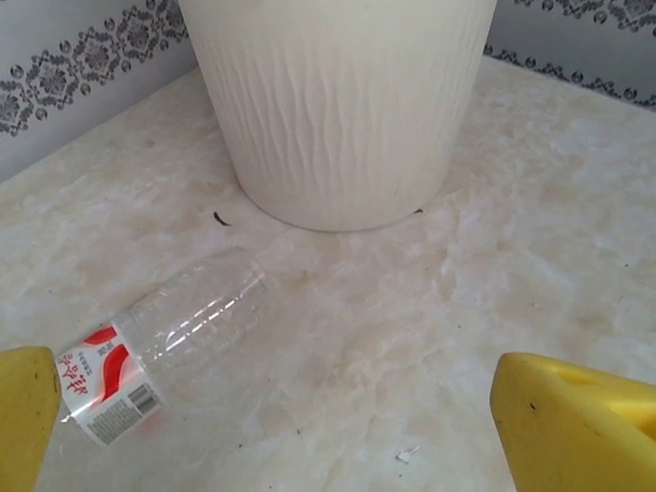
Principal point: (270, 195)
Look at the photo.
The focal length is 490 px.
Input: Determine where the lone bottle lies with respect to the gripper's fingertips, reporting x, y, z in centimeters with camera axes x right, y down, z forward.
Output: (-7.3, 6.9, 27.0)
